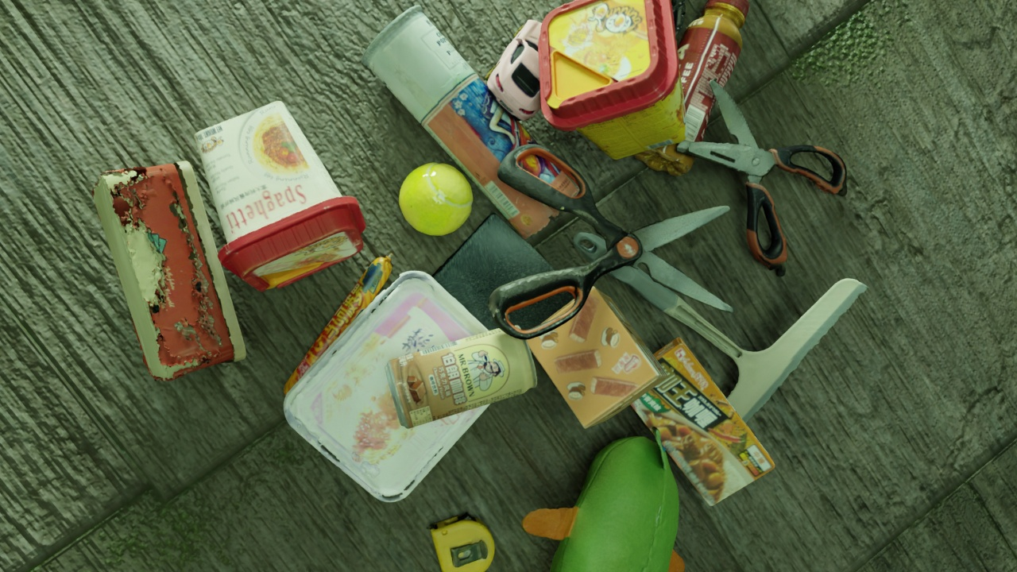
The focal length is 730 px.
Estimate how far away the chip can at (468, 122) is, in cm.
65.3
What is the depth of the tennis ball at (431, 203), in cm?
65.1
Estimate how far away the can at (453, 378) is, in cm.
60.3
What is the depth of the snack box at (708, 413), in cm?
69.9
